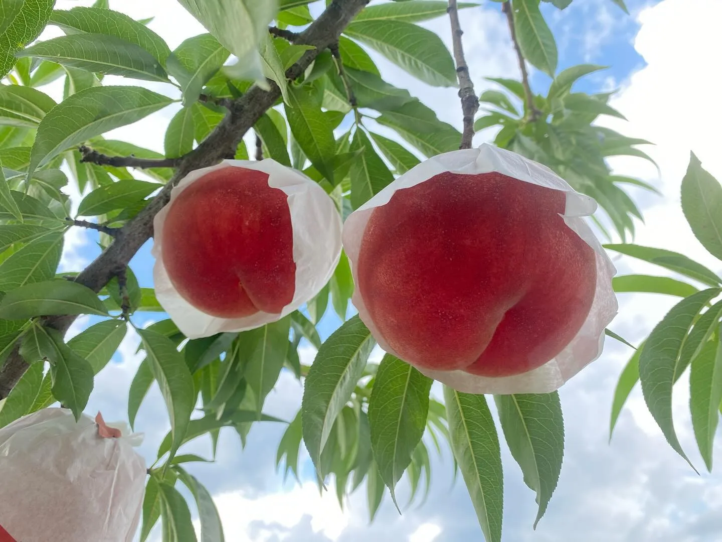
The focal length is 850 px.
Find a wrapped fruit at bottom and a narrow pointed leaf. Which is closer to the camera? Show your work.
Wrapped fruit at bottom: at (482, 272), depth ≈ 28.6 cm
Narrow pointed leaf: at (333, 382), depth ≈ 35.8 cm
Comparison: 28.6 < 35.8
Closer: wrapped fruit at bottom
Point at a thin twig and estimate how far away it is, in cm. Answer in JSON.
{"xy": [125, 159], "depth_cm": 41.3}
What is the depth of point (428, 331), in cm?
29.5
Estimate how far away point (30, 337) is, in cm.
37.9
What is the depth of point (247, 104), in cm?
38.8
